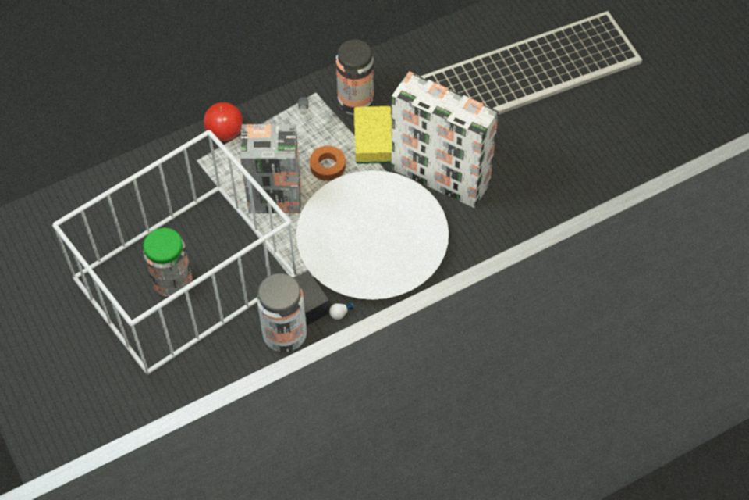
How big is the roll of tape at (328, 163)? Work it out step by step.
Physical size ≈ 6.2 cm
Edge pixels: (310, 163), (345, 163)
Size in pixels = 345 - 310 = 35 px
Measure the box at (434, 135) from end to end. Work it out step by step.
Physical size ≈ 18.4 cm
Edge pixels: (392, 117), (492, 161)
Size in pixels = √((492 - 392)² + (161 - 117)²) = 109 px
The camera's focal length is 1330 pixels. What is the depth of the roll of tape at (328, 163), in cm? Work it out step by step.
Depth = focal length × physical size / size in pixels = 1330 × 6.2 / 35 = 235.6 cm
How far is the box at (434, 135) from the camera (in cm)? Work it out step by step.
Depth = focal length × physical size / size in pixels = 1330 × 18.4 / 109 = 224.5 cm
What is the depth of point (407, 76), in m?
2.19
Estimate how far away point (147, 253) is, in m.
2.12
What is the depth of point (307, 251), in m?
2.24
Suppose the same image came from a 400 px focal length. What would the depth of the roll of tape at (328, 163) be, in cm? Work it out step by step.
Depth = focal length × physical size / size in pixels = 400 × 6.2 / 35 = 70.9 cm
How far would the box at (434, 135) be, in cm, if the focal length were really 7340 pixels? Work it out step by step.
Depth = focal length × physical size / size in pixels = 7340 × 18.4 / 109 = 1239.0 cm
